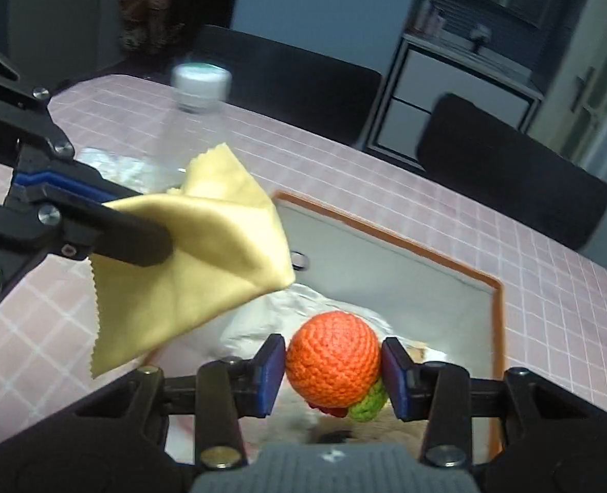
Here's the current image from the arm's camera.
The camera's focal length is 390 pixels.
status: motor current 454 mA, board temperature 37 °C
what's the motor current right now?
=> the motor current is 454 mA.
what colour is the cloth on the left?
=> pale yellow
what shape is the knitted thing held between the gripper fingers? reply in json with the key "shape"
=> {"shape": "round"}
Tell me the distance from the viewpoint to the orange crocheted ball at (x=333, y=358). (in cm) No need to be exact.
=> 15 cm
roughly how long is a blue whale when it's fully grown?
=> a fully grown blue whale is usually around 25 metres long, and some get close to 30.
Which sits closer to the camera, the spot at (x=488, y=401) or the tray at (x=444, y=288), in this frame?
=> the spot at (x=488, y=401)
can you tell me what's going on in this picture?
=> a gripper is holding a crocheted ball over an open box on a checked tabletop, while another gripper on the left holds a cloth with zigzag edges.
